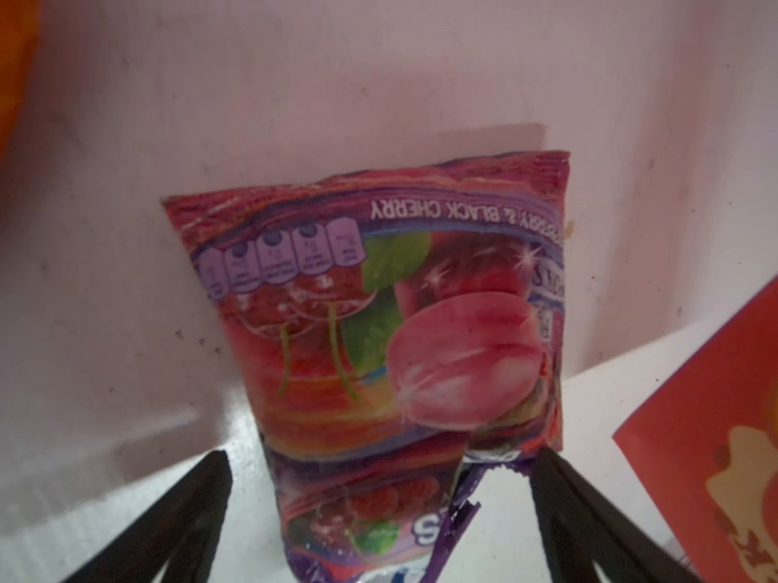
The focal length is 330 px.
How far left/right must the TCP travel to sit in line with the purple cherry pouch seen at (410, 328), in cm? Round it. Say it as you would aloud.
Answer:
one centimetre right
Gripper frame: the purple cherry pouch seen at (410, 328)'s up/down offset from the tool axis, in cm? Round it. Say it as you would aloud.
Answer:
four centimetres up
